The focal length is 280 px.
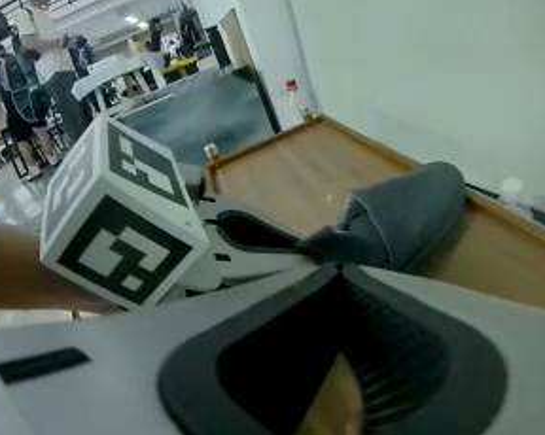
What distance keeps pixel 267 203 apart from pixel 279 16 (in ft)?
2.308

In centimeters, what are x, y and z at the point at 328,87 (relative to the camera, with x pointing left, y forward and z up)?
(-17.3, 85.0, 41.8)

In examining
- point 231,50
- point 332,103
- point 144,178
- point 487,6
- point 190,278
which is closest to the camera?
point 144,178

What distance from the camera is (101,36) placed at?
18.906 feet

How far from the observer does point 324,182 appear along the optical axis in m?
0.465

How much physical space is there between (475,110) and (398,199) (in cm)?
30.4

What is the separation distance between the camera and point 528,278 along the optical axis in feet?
0.693

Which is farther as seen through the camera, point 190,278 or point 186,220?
point 190,278

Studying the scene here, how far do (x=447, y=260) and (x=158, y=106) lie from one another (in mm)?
921

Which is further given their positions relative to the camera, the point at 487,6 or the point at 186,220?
the point at 487,6

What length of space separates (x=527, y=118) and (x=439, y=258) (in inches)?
11.17

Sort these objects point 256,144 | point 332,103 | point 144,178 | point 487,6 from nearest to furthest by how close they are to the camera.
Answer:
1. point 144,178
2. point 487,6
3. point 256,144
4. point 332,103

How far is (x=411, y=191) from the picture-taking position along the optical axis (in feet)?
0.927

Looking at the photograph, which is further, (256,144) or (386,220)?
(256,144)

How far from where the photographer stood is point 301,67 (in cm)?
89.8

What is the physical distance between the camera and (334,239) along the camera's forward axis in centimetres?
25.6

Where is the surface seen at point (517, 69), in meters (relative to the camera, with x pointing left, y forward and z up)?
(-0.352, 0.274, 0.195)

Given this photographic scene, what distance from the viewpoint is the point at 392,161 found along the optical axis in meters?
0.427

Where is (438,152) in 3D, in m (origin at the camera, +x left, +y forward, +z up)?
(-0.368, 0.556, 0.131)

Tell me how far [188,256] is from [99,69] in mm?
2532

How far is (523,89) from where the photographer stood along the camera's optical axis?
0.938 feet

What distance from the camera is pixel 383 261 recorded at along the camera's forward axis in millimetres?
266

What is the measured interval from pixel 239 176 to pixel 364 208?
1.135ft
